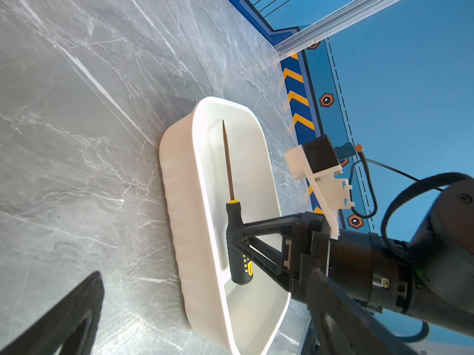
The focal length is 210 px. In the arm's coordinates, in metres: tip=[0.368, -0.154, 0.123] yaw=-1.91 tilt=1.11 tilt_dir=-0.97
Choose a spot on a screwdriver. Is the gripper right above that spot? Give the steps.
Screwdriver: at (240, 264)
Going straight down, the gripper lands at: (92, 269)
Error right in the image: about 0.163 m
Error up in the image: about -0.005 m (as if seen from straight overhead; perspective puts the point's pixel above the landing spot)
Image right, in the arm's axes = (cos(yaw), sin(yaw)) = (cos(-1.91), sin(-1.91)) = (-0.333, -0.943)
Image up, in the arm's axes = (-sin(yaw), cos(yaw)) = (0.943, -0.333)
Move = error right * image right + error up * image up = 0.163 * (-0.333, -0.943) + (-0.005) * (0.943, -0.333) = (-0.059, -0.152) m
New position = tip + move = (0.368, -0.154) + (-0.059, -0.152) = (0.309, -0.306) m
Length of the move = sqrt((-0.059)^2 + (-0.152)^2) = 0.163 m
Lined up (within 0.02 m)? 0.163 >= 0.02, so no
